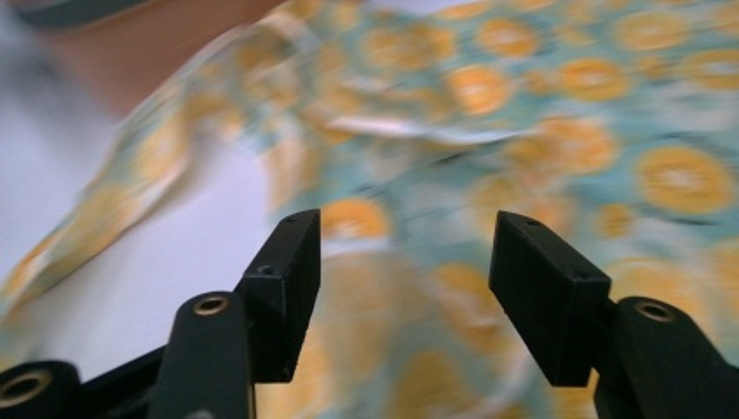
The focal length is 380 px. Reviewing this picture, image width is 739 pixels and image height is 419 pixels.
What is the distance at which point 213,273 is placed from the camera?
20.7cm

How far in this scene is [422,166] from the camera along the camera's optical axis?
0.232 m

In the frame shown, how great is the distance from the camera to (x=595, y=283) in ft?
0.226

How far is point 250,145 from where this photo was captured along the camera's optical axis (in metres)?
0.260

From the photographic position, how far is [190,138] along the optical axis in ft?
0.889

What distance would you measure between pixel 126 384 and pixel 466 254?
0.162m

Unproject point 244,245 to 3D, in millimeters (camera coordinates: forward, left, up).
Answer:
(215, 70, -20)

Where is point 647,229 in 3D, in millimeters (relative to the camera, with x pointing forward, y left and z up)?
(189, -140, -10)

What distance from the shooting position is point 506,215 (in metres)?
0.098

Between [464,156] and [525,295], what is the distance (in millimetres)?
158

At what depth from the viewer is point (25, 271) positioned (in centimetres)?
21.9

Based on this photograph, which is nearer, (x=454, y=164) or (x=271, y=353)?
(x=271, y=353)

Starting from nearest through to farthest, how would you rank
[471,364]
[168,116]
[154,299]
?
1. [471,364]
2. [154,299]
3. [168,116]

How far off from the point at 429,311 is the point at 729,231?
0.148 metres

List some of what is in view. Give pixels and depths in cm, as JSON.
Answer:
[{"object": "orange-print cloth bag", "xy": [523, 86], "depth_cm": 26.4}]

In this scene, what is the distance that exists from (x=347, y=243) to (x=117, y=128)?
20.9 centimetres

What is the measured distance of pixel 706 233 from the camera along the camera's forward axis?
18.1 centimetres

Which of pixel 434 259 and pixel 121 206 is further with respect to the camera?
pixel 121 206
